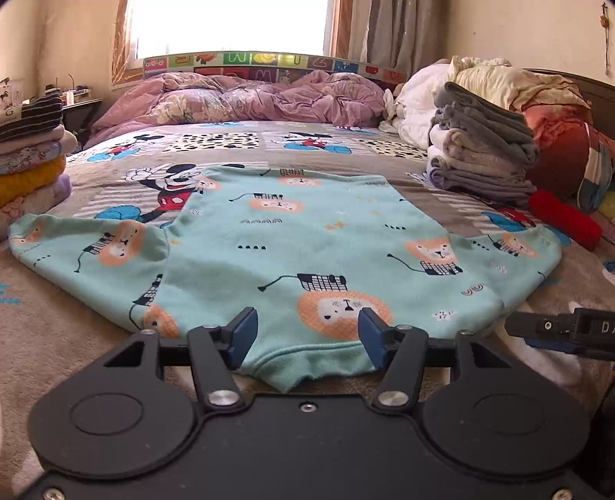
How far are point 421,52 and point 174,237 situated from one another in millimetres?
1997

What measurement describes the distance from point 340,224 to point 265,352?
0.194 metres

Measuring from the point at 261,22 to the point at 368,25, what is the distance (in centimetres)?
68.7

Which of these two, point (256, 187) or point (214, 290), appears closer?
point (214, 290)

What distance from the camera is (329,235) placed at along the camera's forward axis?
29.5cm

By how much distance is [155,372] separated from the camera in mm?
66

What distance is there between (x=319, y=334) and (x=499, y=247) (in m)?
0.283

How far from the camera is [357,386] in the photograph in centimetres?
15.5

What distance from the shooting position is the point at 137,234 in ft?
0.801

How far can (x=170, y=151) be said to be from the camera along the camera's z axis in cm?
65.9

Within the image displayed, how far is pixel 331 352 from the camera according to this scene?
0.550 feet

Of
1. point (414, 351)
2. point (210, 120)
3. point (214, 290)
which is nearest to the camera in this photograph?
point (414, 351)

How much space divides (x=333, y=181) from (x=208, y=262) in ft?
0.984

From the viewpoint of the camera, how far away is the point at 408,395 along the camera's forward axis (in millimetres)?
60

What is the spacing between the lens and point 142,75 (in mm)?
1298

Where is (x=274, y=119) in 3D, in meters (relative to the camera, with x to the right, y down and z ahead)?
(-0.171, -0.631, 1.308)

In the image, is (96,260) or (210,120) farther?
(210,120)

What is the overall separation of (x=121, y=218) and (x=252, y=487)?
0.362m

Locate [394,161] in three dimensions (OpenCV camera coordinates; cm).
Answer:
(21.8, -22.1, 69.2)

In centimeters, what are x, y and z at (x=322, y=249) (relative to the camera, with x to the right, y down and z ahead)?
(1.3, 0.1, 27.3)

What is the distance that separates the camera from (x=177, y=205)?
34.8cm

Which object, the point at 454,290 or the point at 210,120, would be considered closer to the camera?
the point at 454,290

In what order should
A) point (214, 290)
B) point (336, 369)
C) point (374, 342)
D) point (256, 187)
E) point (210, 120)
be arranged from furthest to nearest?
point (210, 120), point (256, 187), point (214, 290), point (336, 369), point (374, 342)
